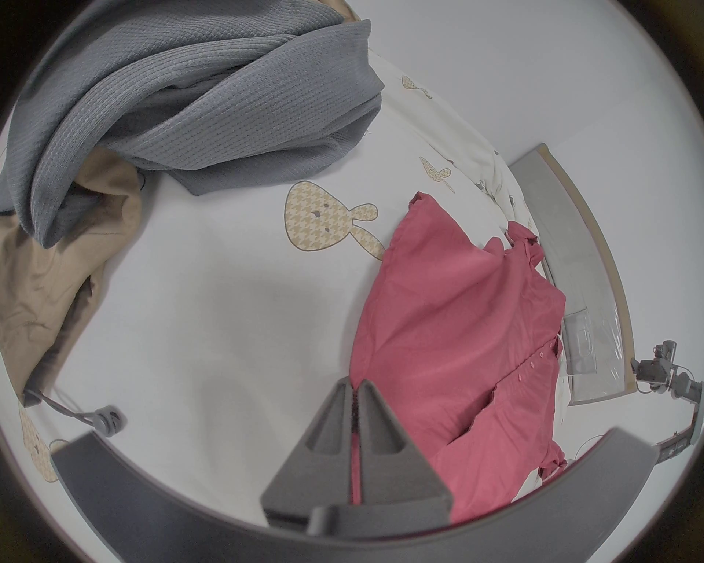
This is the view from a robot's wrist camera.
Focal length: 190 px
Distance of the spot at pixel (419, 390) relative to the spot at pixel (325, 301) in inches?
Answer:
The actual distance between the spot at pixel (325, 301) and the spot at pixel (419, 390) is close to 3.1 in.
If you stretched a string from the spot at pixel (372, 304) straight to the spot at pixel (288, 129), how long would it be in inches?
Answer:
Going straight from the spot at pixel (372, 304) to the spot at pixel (288, 129) covers 4.3 in.
How far is the spot at pixel (419, 390) from me, looking through this camera in inches?
Answer:
From the viewpoint of this photo, the spot at pixel (419, 390) is 4.0 in away.
Checking: how far is the spot at pixel (213, 331) from the spot at pixel (216, 373) in inches?
Answer:
The distance of the spot at pixel (213, 331) from the spot at pixel (216, 373) is about 0.7 in.
I'm checking: the spot at pixel (288, 129) further than 7 in from the camera? Yes or no?
Answer:
no
How far is the spot at pixel (213, 331) from me, looking through this camera in inches?
Answer:
From where the picture was taken, the spot at pixel (213, 331) is about 2.9 in away.
